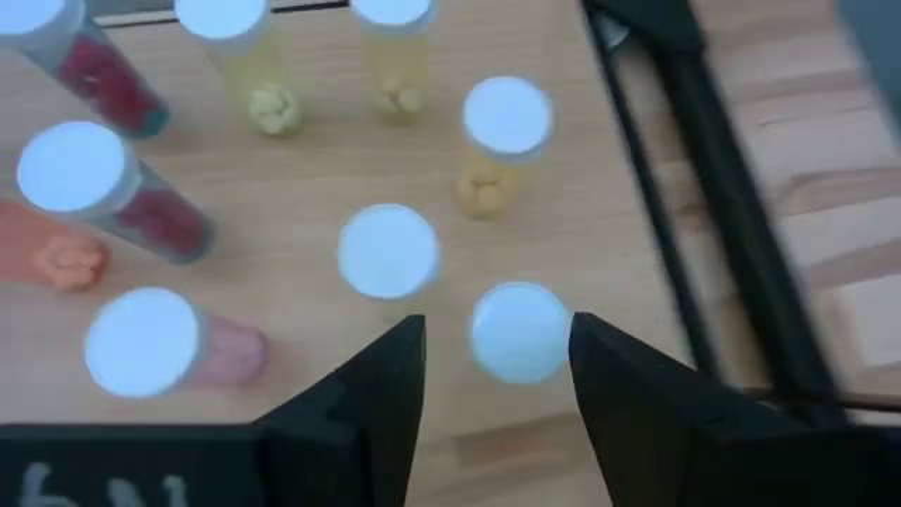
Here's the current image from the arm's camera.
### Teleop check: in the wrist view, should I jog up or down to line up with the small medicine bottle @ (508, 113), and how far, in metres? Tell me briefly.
I'd say 0.048 m up.

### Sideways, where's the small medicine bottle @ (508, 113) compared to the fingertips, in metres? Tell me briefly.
It's 0.005 m right.

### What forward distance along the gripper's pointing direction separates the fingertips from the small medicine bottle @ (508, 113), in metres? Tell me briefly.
0.048 m forward.

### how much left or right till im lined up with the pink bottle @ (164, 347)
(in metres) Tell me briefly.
For the pink bottle @ (164, 347): 0.083 m left.

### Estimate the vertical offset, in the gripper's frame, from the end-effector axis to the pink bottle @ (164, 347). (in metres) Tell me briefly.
Move 0.004 m down.

